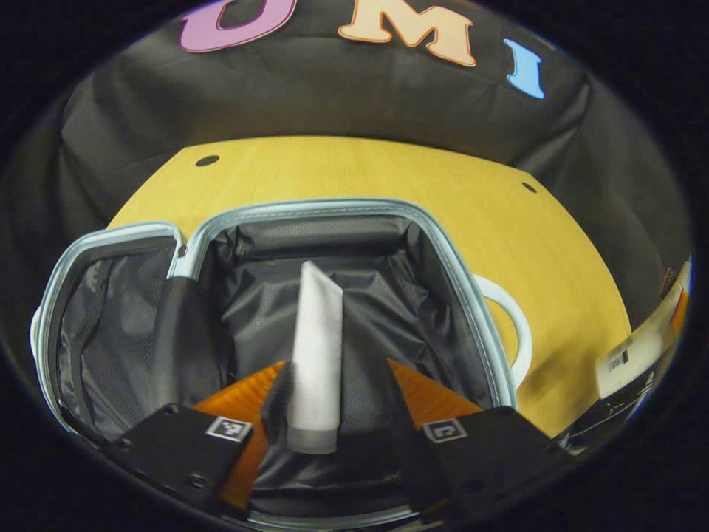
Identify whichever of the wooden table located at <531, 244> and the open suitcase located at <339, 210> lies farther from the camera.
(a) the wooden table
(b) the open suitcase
(a) the wooden table
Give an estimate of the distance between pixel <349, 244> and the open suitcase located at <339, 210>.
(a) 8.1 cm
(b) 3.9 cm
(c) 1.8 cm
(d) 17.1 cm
(b) 3.9 cm
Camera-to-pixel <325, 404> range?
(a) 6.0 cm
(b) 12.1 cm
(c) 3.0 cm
(b) 12.1 cm
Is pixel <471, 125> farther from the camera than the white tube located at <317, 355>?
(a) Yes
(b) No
(a) Yes
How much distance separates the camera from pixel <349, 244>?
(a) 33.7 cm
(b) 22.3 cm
(b) 22.3 cm
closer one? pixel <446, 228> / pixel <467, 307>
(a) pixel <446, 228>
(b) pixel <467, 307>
(b) pixel <467, 307>
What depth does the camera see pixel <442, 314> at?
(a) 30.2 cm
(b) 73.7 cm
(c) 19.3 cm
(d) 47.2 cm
(c) 19.3 cm
